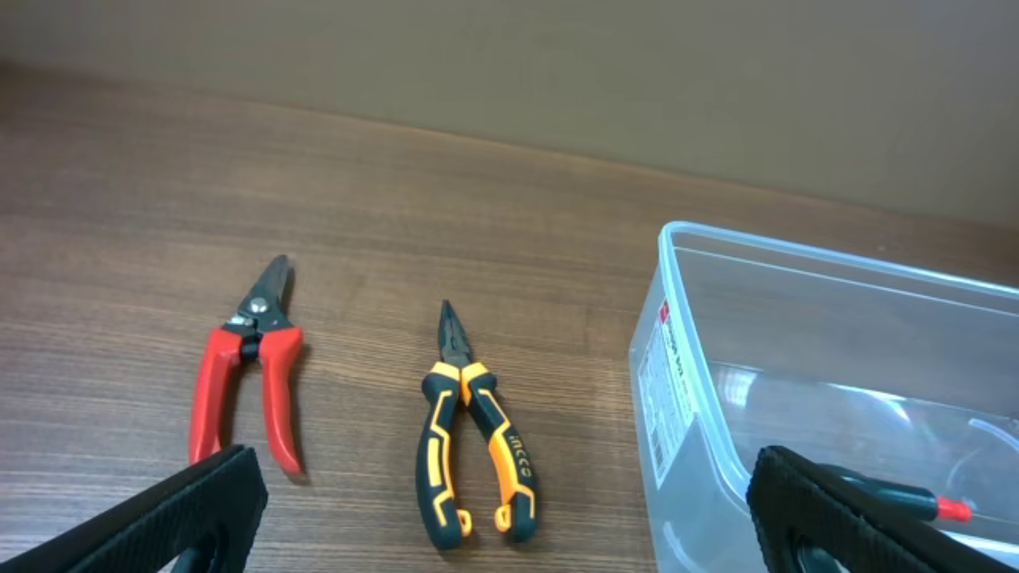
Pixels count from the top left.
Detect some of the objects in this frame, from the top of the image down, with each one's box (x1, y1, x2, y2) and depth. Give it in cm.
1. clear plastic bin: [631, 223, 1019, 573], 34.7 cm
2. red pruning shears: [189, 255, 303, 474], 29.8 cm
3. yellow and black pliers: [416, 301, 537, 549], 29.2 cm

